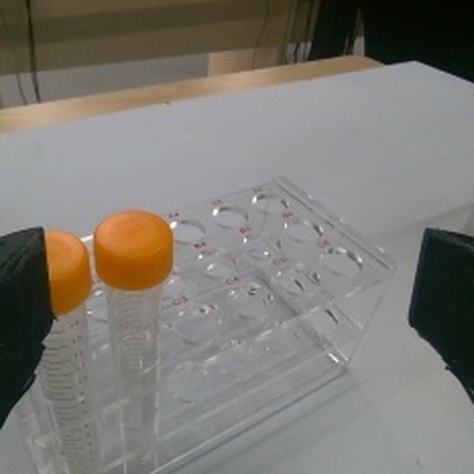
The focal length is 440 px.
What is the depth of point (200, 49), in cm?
167.7
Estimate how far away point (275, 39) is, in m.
1.761
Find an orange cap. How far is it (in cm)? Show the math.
Pixel: (133, 234)
Endpoints: (94, 251), (171, 251)
Size in pixels = 171 - 94 = 77 px
Physical size: about 2.0 cm
Distance = focal length * physical size / size in pixels = 440 * 2.0 / 77 = 11.4 cm
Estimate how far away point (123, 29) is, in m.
1.527
